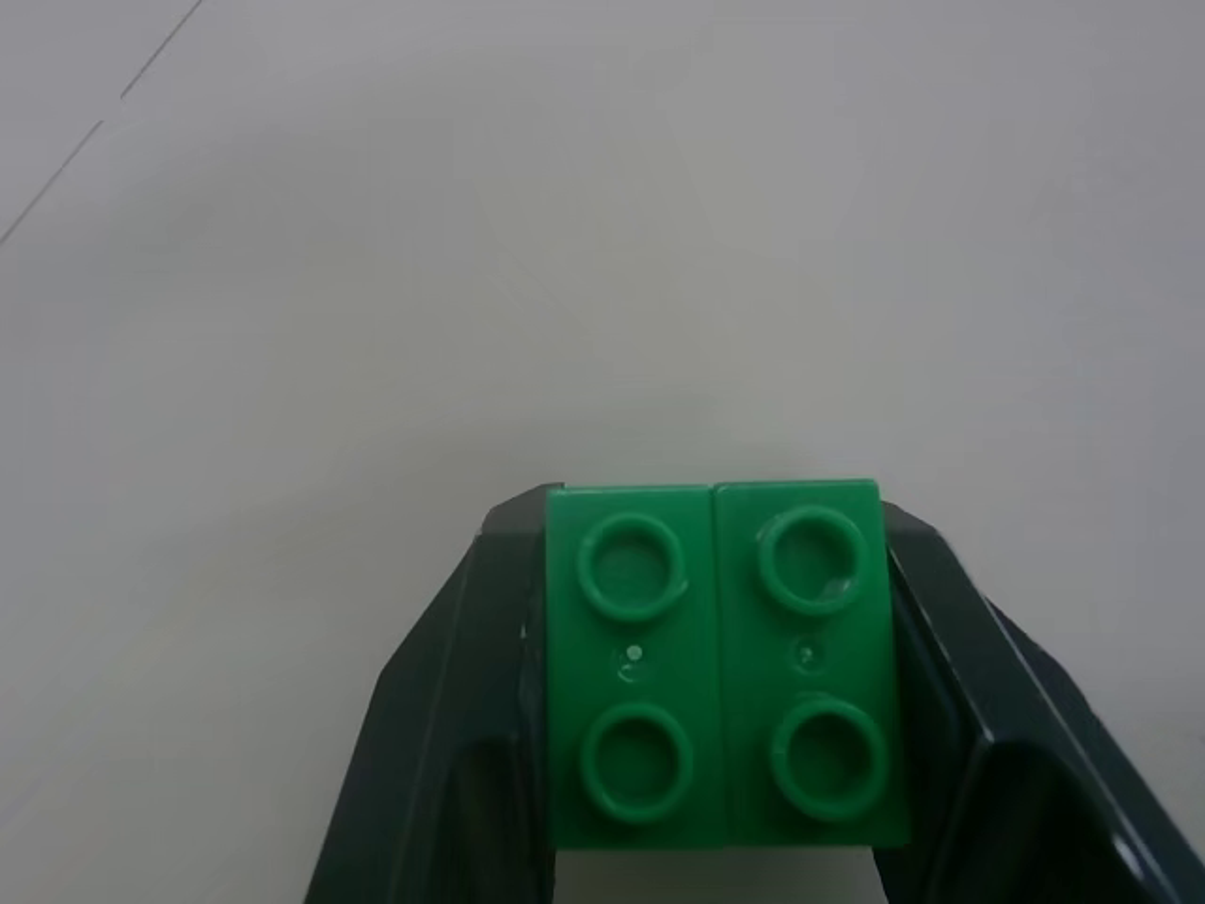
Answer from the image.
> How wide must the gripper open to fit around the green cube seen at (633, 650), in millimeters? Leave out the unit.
16
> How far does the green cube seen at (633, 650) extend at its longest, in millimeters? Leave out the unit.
33
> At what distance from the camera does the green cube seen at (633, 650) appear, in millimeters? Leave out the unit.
70
